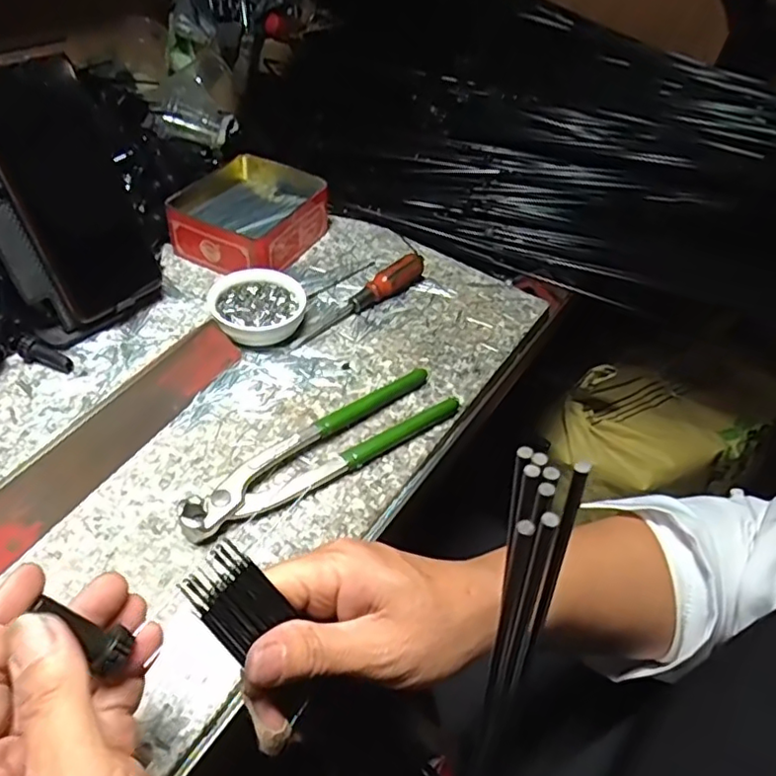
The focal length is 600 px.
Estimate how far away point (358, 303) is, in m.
0.48
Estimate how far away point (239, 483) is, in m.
0.38
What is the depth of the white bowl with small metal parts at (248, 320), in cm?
46.5
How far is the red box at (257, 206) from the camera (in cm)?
53.8
